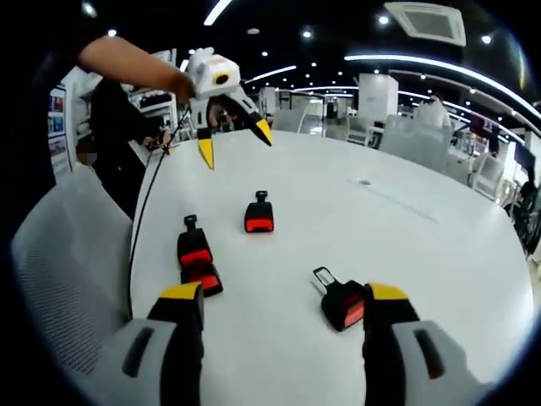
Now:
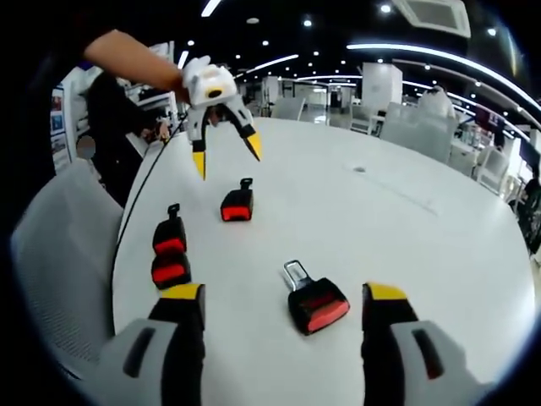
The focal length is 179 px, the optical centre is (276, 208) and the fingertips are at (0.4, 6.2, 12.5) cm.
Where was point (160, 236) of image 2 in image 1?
[184, 247]
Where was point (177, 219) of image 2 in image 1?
[199, 230]
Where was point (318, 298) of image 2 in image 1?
[347, 298]
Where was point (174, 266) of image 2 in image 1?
[207, 277]
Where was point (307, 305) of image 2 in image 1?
[339, 305]
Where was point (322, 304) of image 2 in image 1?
[353, 303]
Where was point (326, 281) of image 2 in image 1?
[353, 283]
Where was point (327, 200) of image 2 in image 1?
[339, 212]
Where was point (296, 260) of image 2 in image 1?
[323, 266]
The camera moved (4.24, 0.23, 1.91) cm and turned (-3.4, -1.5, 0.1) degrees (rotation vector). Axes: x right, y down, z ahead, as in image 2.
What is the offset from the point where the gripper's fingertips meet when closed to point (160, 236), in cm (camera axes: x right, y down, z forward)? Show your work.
In image 1: (184, 247)
Lens distortion: too large to triangulate
Depth by eye: about 21.6 cm
Right of the camera: about -16.7 cm
Down from the camera: about 4.1 cm
Offset = (right, down, depth) - fingertips = (-16.7, 4.1, 21.6) - (0.4, 6.2, 12.5) = (-17.1, -2.1, 9.1) cm
Would the fingertips close on that exact spot? no
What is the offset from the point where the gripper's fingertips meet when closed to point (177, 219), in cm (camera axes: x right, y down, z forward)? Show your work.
In image 1: (199, 230)
Lens distortion: too large to triangulate
Depth by eye: about 26.3 cm
Right of the camera: about -16.3 cm
Down from the camera: about 1.9 cm
Offset = (right, down, depth) - fingertips = (-16.3, 1.9, 26.3) - (0.4, 6.2, 12.5) = (-16.7, -4.3, 13.8) cm
Would the fingertips close on that exact spot? no
